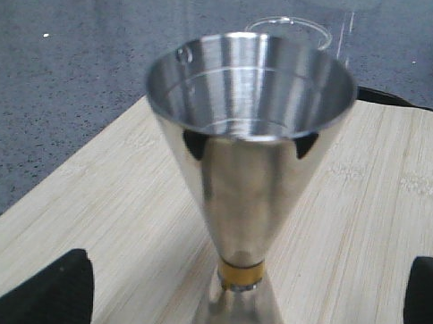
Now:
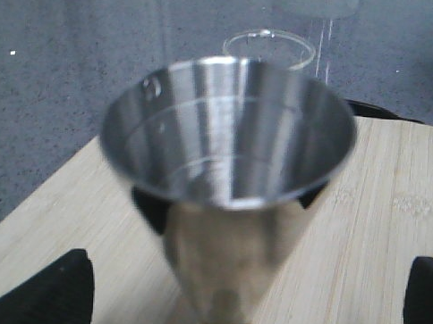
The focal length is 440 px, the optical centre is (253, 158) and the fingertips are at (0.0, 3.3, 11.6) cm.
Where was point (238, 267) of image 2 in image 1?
[255, 197]
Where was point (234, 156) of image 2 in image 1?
[253, 119]
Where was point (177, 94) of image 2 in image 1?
[206, 62]
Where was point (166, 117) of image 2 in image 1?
[197, 81]
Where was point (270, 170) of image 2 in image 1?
[282, 130]
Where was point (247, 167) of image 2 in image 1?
[263, 128]
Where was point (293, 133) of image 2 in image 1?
[302, 98]
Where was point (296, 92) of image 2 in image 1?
[306, 62]
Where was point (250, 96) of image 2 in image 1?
[268, 67]
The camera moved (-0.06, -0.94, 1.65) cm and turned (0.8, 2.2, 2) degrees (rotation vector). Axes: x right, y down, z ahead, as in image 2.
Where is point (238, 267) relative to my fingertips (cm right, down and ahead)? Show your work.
In image 1: (255, 197)
Lens distortion: small
Corrected for the turn = (255, 197) rotated by (-0.8, -2.2, -2) degrees = (240, 203)
Shift in y = 203 - 267 = -64 px
Pixels from centre = 203 - 158 = 45 px
Depth = (focal length × move down - pixels from centre × move ahead) / shift = (440 × (-0.94) - 45 × 1.65) / (-64) = (-413.6 - 74.25) / (-64) = -487.85 / (-64) = 7.6 cm
Right of the camera = (x - centre x) × depth / focal length = (238 - 253) × 7.6 / 440 = -0.3 cm
Down from the camera = (y - centre y) × depth / focal length = (267 - 158) × 7.6 / 440 = 1.9 cm
From the fingertips = (right, down, depth) - fingertips = (-0.3, 1.9, 7.6) - (0.0, 3.3, 11.6) = (-0.3, -1.4, -4.0) cm
Would closing now pinch that exact spot? no
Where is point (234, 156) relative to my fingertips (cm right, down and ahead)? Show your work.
In image 1: (253, 119)
Lens distortion: small
Corrected for the turn = (253, 119) rotated by (-0.8, -2.2, -2) degrees = (235, 125)
Shift in y = 125 - 156 = -31 px
Pixels from centre = 125 - 158 = -33 px
Depth = (focal length × move down - pixels from centre × move ahead) / shift = (440 × (-0.94) - (-33) × 1.65) / (-31) = (-413.6 - (-54.45)) / (-31) = -359.15 / (-31) = 11.6 cm
Right of the camera = (x - centre x) × depth / focal length = (234 - 253) × 11.6 / 440 = -0.5 cm
Down from the camera = (y - centre y) × depth / focal length = (156 - 158) × 11.6 / 440 = -0.1 cm
From the fingertips = (right, down, depth) - fingertips = (-0.5, -0.1, 11.6) - (0.0, 3.3, 11.6) = (-0.5, -3.4, 0.0) cm
Would closing now pinch that exact spot? no
